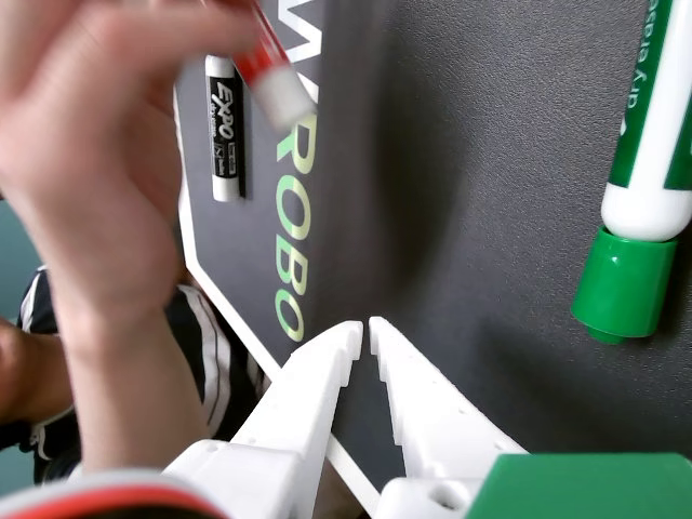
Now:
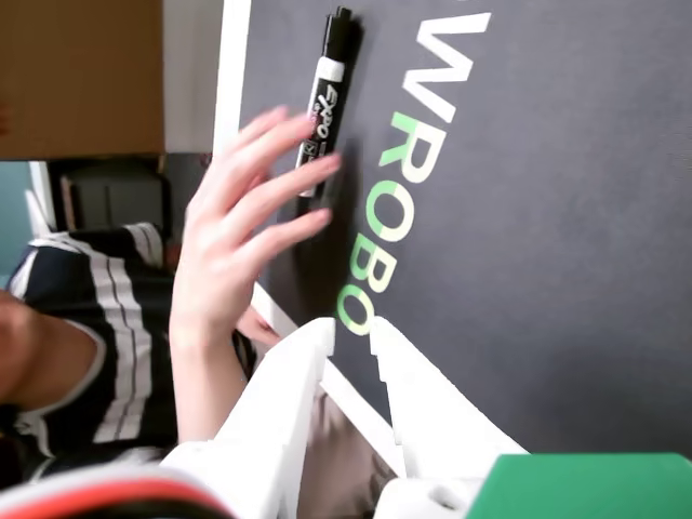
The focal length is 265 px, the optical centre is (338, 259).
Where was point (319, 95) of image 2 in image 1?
[212, 95]
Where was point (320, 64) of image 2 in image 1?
[207, 64]
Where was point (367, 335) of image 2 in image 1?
[300, 341]
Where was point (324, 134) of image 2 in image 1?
[229, 134]
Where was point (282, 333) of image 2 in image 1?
[248, 341]
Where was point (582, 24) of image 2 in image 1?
out of view
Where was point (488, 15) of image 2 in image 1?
out of view
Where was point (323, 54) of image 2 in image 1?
[207, 52]
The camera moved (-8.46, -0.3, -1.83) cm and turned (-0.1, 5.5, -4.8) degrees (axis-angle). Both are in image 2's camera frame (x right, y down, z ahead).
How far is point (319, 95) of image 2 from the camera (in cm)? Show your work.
Match in image 1: (212, 95)
Lens distortion: small
Without the rotation = (212, 95) rotated by (0.1, -5.5, 4.8) degrees = (194, 75)
Shift in x = 194 - 319 = -125 px
Pixels from centre = 194 - 338 = -144 px
Depth = (focal length * move right - pixels from centre * move ahead) / shift = (265 * (-8.46) - (-144) * (-1.83)) / (-125) = (-2241.9 - 263.52) / (-125) = -2505.42 / (-125) = 20.0 cm
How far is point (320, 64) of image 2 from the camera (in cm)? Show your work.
Match in image 1: (207, 64)
Lens distortion: small
Without the rotation = (207, 64) rotated by (0.1, -5.5, 4.8) degrees = (192, 41)
Shift in x = 192 - 320 = -128 px
Pixels from centre = 192 - 338 = -146 px
Depth = (focal length * move right - pixels from centre * move ahead) / shift = (265 * (-8.46) - (-146) * (-1.83)) / (-128) = (-2241.9 - 267.18) / (-128) = -2509.08 / (-128) = 19.6 cm
